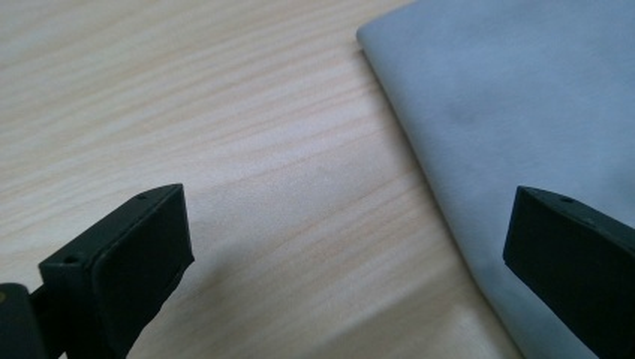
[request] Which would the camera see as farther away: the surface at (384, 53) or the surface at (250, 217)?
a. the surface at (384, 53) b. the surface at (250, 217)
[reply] a
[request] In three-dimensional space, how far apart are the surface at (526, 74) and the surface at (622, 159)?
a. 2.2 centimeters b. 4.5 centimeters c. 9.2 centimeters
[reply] b
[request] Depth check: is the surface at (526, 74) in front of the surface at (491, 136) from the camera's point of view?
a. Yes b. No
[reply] b
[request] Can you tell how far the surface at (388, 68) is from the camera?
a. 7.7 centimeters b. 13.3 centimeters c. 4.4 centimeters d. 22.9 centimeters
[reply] b
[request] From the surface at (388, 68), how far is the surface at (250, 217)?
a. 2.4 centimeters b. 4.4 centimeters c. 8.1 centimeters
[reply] c
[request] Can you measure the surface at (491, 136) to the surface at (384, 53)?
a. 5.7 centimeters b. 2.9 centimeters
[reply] a
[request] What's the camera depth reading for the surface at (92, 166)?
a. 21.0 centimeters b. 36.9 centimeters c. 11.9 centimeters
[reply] c
